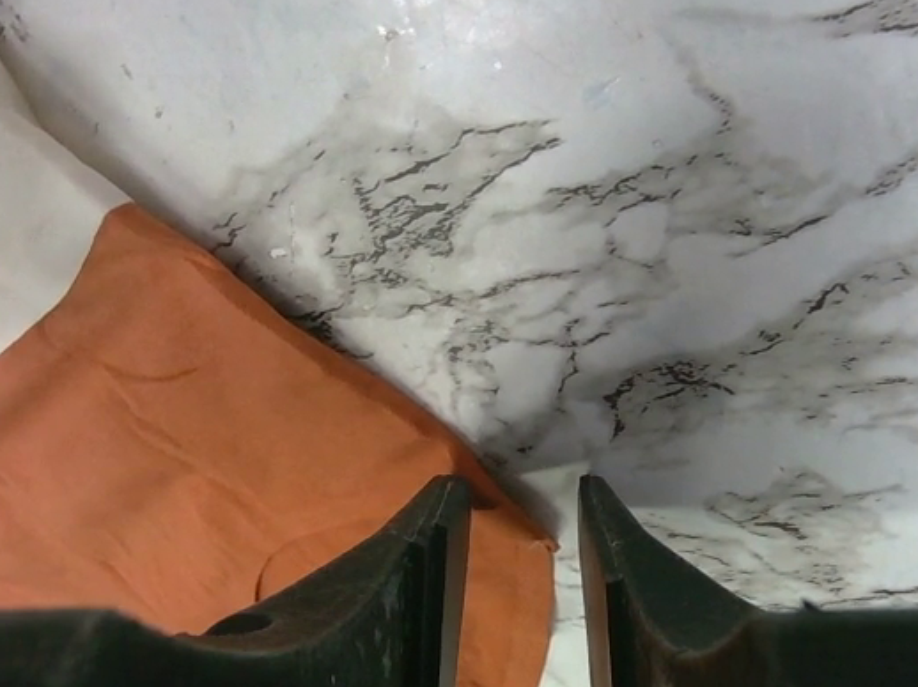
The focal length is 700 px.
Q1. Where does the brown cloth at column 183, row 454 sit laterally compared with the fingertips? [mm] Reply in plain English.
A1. The side-to-side move that centers the gripper on the brown cloth at column 183, row 454 is 87 mm left.

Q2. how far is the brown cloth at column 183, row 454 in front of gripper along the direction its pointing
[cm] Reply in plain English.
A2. The along-axis distance from the fingertips to the brown cloth at column 183, row 454 works out to 2.2 cm.

